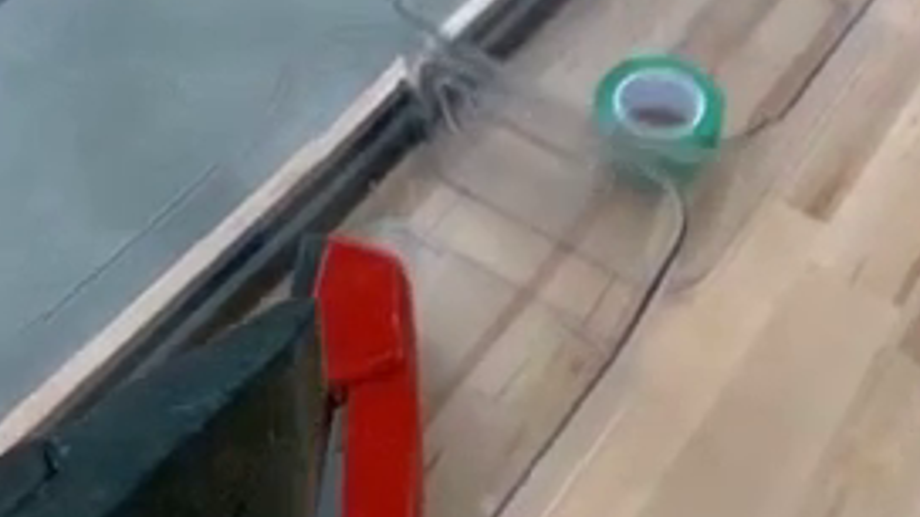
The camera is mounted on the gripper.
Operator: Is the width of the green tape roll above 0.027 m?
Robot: yes
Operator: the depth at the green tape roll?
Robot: Roughly 0.542 m from the viewpoint.
